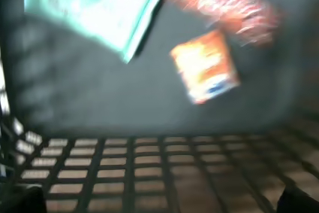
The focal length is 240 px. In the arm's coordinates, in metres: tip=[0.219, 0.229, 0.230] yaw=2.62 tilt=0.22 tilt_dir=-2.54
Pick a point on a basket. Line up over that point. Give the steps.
Basket: pixel (143, 176)
Going straight down, the gripper lands at: (142, 96)
Offset right in the picture ≈ -0.002 m
Offset up in the picture ≈ -0.058 m
Picture right, in the arm's axes = (cos(yaw), sin(yaw)) = (cos(2.62), sin(2.62)) = (-0.867, 0.498)
Picture up, in the arm's axes = (-sin(yaw), cos(yaw)) = (-0.498, -0.867)
Move = offset right × picture right + offset up × picture up = -0.002 × (-0.867, 0.498) + (-0.058) × (-0.498, -0.867) = (0.031, 0.049) m
Goal = tip + move = (0.219, 0.229) + (0.031, 0.049) = (0.250, 0.278) m
Distance to move = √(0.031² + 0.049²) = 0.058 m
Already lined up (within 0.02 m)? 0.058 ≥ 0.02, so no
